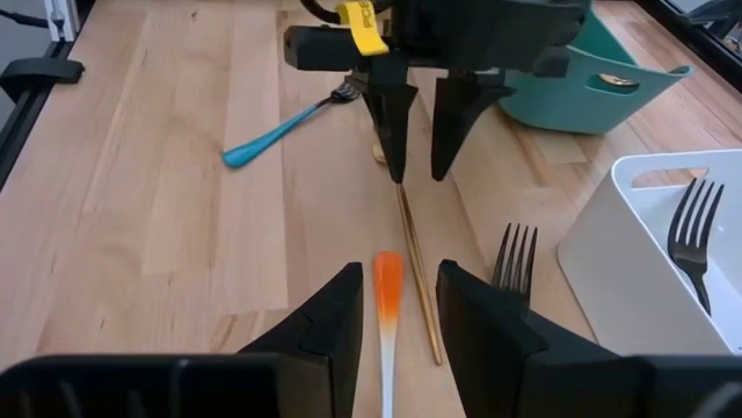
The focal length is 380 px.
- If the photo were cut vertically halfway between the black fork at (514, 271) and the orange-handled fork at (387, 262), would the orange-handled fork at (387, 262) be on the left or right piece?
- Left
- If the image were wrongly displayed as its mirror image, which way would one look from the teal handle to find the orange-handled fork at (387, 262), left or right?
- Left
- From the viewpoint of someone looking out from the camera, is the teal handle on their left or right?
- Left
